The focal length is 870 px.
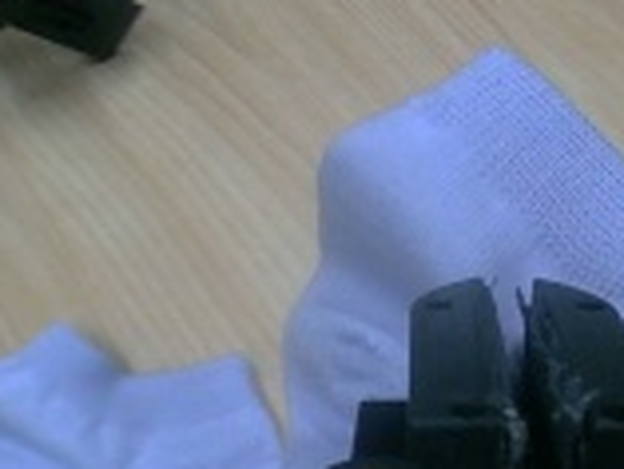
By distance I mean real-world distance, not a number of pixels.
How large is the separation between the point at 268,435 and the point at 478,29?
0.181 meters

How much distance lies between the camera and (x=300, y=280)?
0.890 feet

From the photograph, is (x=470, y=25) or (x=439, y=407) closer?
(x=439, y=407)

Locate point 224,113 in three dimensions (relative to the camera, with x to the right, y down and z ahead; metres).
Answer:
(-0.029, -0.042, 0.316)

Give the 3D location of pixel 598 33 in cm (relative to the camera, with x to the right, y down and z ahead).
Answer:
(11.0, -7.7, 32.8)

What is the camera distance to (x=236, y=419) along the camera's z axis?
0.241 m

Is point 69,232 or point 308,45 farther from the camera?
point 308,45

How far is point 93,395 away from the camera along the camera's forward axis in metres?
0.244

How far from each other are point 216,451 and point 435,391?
166 mm

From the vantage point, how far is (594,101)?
1.008ft

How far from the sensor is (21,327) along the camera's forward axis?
0.880ft

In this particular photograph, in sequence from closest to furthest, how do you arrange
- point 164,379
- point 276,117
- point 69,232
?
point 164,379
point 69,232
point 276,117

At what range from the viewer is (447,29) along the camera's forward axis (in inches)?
13.15

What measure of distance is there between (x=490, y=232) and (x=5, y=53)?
274 mm

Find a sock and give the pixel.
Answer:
[614, 248]

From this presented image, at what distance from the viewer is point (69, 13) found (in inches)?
12.22

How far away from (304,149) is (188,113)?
45 mm

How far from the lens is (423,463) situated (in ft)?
0.245
